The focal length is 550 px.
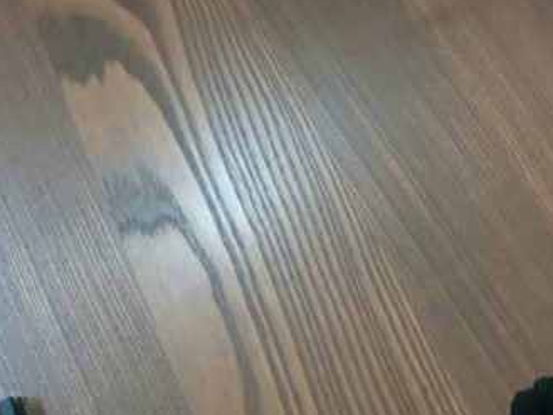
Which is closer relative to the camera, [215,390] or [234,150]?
[215,390]

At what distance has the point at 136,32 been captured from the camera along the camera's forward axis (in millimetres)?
401

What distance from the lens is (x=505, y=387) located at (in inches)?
13.40

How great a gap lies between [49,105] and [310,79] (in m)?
0.18

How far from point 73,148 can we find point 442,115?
264 mm

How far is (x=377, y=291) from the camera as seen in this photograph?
35.2 cm

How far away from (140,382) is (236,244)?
10.2cm

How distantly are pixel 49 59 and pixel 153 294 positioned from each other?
18.7cm

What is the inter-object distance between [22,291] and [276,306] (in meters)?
0.16

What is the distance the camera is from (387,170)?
38.4 centimetres

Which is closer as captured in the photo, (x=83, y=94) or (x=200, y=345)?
(x=200, y=345)

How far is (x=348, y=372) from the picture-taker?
33.3 cm

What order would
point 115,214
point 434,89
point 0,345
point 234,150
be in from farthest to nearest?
point 434,89
point 234,150
point 115,214
point 0,345

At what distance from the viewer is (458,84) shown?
0.42 metres

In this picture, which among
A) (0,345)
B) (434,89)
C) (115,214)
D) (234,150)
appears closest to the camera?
(0,345)

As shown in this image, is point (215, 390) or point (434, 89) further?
point (434, 89)

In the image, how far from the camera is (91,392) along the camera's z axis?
312mm

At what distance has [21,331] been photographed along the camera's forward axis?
320mm

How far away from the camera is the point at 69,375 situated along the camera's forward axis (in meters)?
0.31

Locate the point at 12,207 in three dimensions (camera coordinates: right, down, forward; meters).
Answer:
(-0.169, 0.000, 0.346)

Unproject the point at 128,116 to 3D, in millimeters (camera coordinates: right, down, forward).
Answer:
(-102, -63, 377)

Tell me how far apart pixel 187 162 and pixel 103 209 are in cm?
6.3

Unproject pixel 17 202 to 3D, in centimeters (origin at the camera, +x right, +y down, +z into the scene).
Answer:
(-16.6, -0.3, 34.7)
